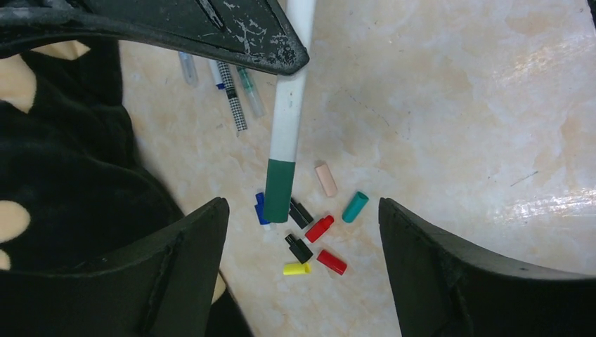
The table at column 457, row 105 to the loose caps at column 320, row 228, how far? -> About 16.2 cm.
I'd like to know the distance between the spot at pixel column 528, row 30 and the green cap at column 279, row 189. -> About 19.9 cm.
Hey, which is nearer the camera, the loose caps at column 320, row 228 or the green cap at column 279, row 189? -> The green cap.
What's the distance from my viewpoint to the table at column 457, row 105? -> About 22.9 cm.
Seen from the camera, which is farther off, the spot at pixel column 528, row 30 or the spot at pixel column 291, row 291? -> The spot at pixel column 291, row 291.
